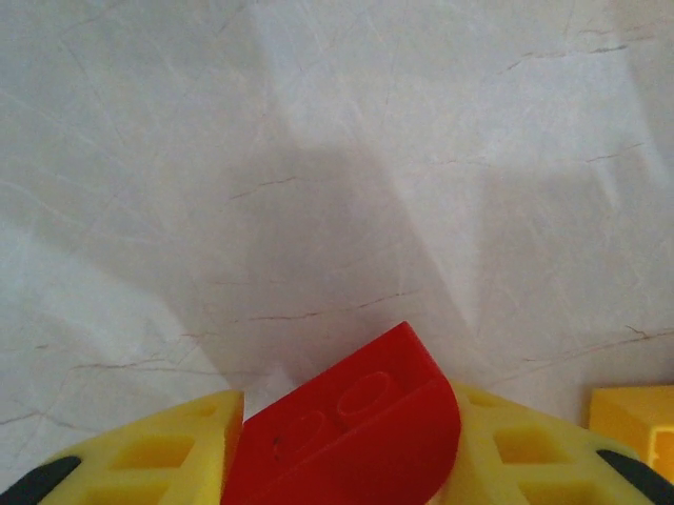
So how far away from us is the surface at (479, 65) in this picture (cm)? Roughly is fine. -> approx. 10 cm
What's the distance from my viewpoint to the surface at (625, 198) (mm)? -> approx. 111 mm
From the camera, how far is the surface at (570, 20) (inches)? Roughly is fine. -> approx. 4 in
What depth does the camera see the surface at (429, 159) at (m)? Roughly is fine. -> approx. 0.10 m
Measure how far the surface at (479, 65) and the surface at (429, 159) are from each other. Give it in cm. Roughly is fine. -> approx. 3 cm
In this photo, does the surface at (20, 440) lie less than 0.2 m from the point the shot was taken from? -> yes
